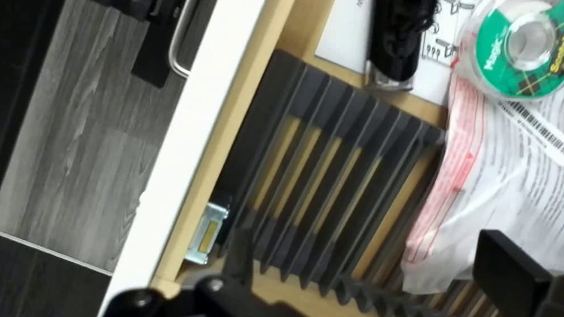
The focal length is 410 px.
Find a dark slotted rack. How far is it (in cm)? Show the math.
Position in the image: (330, 147)
Edges: (342, 303), (422, 121)
Span in pixels = sqrt((422 - 342)^2 + (303 - 121)^2) = 199 px
Physical span ≈ 14.8 cm
Distance from the camera = focal length * physical span / span in pixels = 410 * 14.8 / 199 = 30.5 cm
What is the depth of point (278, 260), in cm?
31.8
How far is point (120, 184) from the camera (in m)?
1.044
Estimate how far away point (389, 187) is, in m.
0.307
